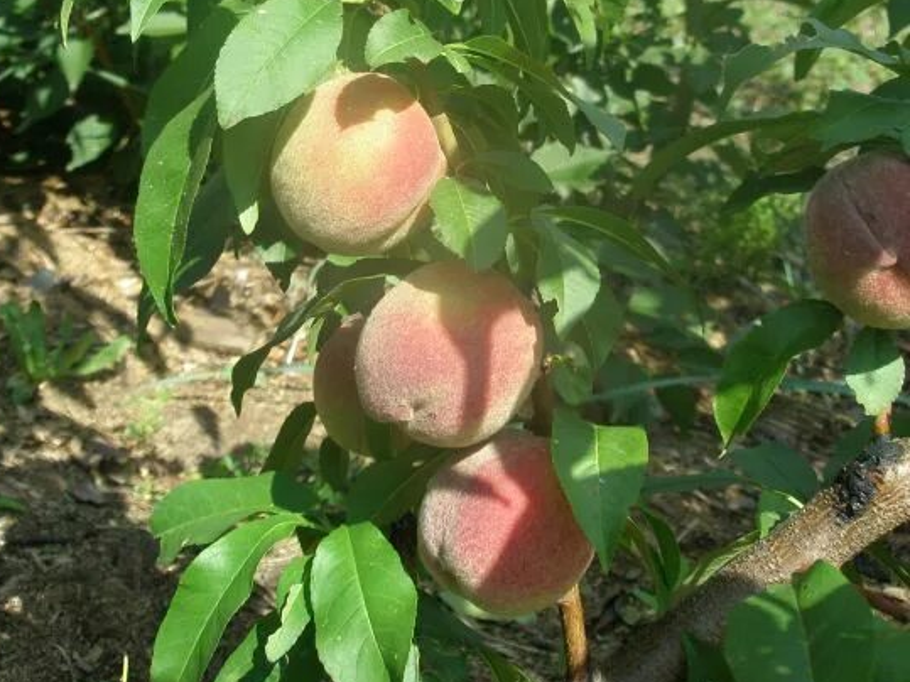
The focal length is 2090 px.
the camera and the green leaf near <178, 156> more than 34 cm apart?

yep

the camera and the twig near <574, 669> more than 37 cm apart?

yep

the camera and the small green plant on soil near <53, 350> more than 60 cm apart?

yep

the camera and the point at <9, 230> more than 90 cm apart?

yep

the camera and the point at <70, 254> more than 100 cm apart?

yep

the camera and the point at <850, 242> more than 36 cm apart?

yep

